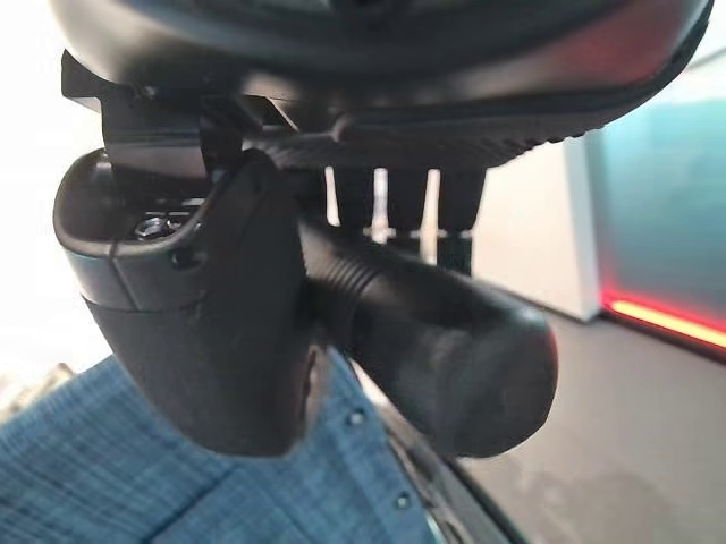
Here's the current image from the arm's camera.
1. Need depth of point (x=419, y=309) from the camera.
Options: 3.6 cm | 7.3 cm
7.3 cm
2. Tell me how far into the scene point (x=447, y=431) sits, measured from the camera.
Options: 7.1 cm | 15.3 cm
7.1 cm
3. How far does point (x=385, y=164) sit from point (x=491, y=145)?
2.3 cm
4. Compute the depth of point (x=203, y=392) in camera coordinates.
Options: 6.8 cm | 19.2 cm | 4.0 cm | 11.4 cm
6.8 cm
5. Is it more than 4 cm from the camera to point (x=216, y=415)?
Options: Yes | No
Yes
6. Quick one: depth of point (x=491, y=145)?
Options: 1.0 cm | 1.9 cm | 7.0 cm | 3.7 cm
7.0 cm
